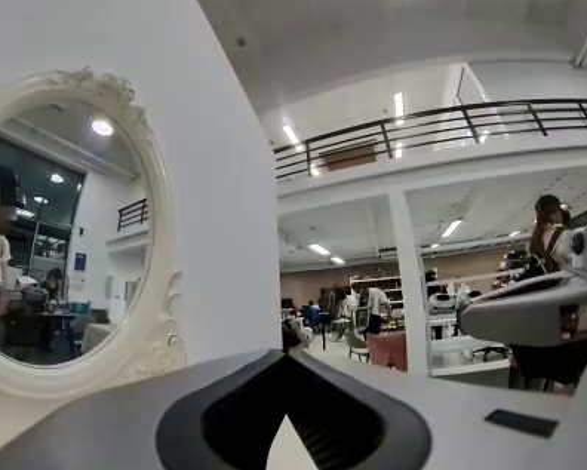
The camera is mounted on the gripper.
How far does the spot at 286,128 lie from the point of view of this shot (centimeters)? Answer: 496.3cm
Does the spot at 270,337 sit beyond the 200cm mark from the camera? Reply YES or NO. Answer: NO
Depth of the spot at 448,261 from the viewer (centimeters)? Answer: 439.1cm
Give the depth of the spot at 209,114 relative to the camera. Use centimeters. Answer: 84.8cm
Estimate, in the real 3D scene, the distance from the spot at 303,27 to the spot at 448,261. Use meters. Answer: 5.517m
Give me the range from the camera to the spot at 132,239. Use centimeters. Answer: 49.2cm
